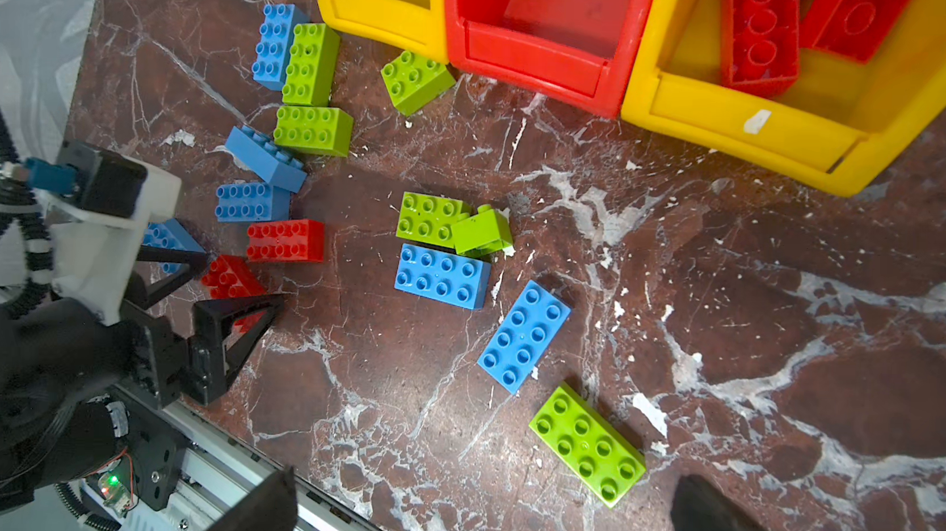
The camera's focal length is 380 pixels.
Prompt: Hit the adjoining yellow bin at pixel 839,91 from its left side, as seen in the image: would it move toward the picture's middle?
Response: no

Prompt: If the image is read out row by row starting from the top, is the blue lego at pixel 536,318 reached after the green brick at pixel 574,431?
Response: no

